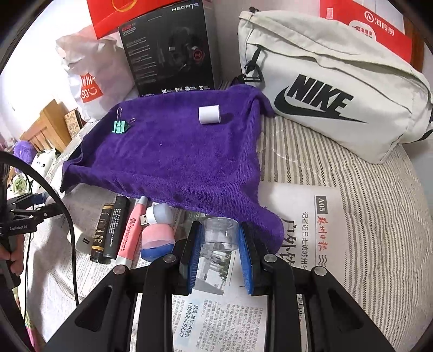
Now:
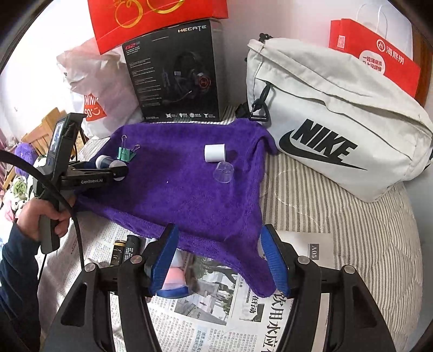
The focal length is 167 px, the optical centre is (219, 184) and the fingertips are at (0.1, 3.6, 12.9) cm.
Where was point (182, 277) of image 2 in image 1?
[170, 235]
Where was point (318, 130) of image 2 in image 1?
[312, 84]
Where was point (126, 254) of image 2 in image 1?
[113, 216]
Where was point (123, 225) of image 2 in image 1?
[112, 185]
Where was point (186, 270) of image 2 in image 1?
[177, 229]
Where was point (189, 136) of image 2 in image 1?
[184, 104]
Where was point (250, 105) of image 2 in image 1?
[243, 68]
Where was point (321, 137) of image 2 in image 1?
[315, 91]
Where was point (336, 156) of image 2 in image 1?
[334, 110]
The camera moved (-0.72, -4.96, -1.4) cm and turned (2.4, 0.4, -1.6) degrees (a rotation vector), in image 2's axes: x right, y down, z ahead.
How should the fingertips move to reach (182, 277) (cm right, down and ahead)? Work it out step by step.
Match in image 1: (170, 235)
Lens distortion: too large to triangulate
Depth by eye ≈ 15.8 cm
Right of the camera ≈ -4.1 cm
Down from the camera ≈ 10.1 cm
Offset = (right, down, depth) - fingertips = (-4.1, 10.1, 15.8) - (0.1, 3.6, 12.9) = (-4.2, 6.5, 2.9) cm
Between the fingers? no
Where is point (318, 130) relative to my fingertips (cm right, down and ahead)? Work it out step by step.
Match in image 1: (312, 84)
Lens distortion: too large to triangulate
Depth by eye ≈ 18.9 cm
Right of the camera ≈ 13.4 cm
Down from the camera ≈ -7.3 cm
Offset = (right, down, depth) - fingertips = (13.4, -7.3, 18.9) - (0.1, 3.6, 12.9) = (13.3, -10.9, 6.0) cm
Between the fingers? no
